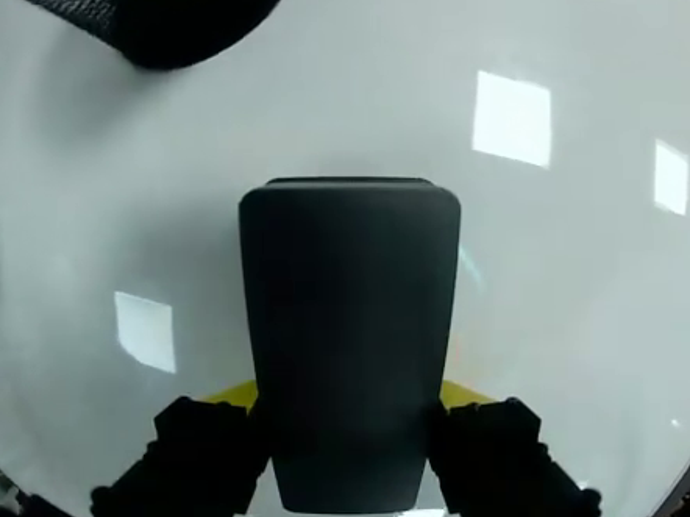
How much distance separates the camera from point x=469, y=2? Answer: 3.4 inches from the camera.
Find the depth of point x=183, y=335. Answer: About 4.4 inches from the camera.
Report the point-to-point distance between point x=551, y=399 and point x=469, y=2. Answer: About 6.4 inches.
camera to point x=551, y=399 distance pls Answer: 4.4 inches.
